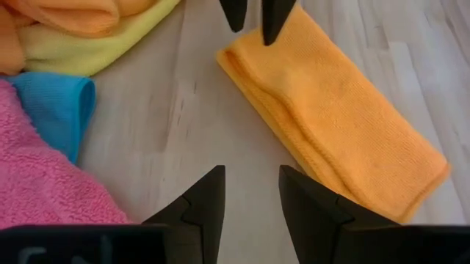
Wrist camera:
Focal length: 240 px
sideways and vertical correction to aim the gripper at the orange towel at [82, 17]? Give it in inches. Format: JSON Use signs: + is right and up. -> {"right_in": -5.4, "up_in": 3.0}
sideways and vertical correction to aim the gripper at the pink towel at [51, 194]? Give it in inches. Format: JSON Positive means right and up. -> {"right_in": -4.8, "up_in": -1.2}
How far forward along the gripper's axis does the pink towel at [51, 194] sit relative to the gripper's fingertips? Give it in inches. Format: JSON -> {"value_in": 1.0}
